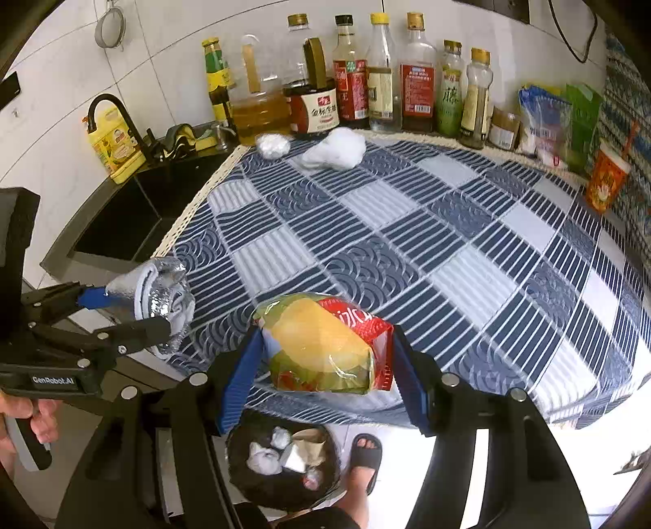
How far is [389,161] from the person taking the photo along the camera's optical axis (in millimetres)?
353

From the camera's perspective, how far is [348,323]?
11.4 cm

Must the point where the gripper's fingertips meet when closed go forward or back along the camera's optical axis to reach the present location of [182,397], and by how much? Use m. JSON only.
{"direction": "back", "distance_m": 0.067}

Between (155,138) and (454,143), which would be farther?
(155,138)

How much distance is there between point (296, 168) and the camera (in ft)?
1.219

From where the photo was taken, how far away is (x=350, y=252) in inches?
9.96

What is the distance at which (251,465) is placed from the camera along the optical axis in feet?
1.415

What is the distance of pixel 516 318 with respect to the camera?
0.181 metres

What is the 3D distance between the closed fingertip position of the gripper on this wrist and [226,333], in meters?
0.125

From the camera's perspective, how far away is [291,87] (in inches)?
13.97

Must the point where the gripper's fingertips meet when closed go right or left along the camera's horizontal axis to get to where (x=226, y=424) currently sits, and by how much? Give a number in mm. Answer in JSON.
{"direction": "left", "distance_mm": 31}

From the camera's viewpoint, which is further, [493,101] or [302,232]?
[493,101]

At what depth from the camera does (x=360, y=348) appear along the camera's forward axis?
107 mm

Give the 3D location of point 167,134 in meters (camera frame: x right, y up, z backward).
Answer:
(-0.424, 0.371, -0.514)

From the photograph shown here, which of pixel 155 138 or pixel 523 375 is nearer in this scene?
pixel 523 375

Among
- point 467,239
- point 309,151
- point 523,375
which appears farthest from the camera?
point 309,151

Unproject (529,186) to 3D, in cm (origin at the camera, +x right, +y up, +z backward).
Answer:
(34.4, 14.0, -29.1)

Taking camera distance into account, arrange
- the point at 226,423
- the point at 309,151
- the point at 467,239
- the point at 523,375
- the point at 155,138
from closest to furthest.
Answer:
1. the point at 226,423
2. the point at 523,375
3. the point at 467,239
4. the point at 309,151
5. the point at 155,138

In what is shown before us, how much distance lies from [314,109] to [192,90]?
1.279ft

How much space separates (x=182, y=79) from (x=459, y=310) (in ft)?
2.508

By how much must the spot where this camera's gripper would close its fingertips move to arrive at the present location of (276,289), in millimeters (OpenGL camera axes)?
(-46, 18, -108)

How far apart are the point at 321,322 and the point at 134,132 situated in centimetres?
74.1

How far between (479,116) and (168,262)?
0.493m

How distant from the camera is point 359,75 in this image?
1.151 feet

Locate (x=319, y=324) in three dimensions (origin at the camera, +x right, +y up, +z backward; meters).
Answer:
(-0.002, -0.025, -0.113)

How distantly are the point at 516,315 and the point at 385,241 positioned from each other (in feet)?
0.517

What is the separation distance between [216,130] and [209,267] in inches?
14.44
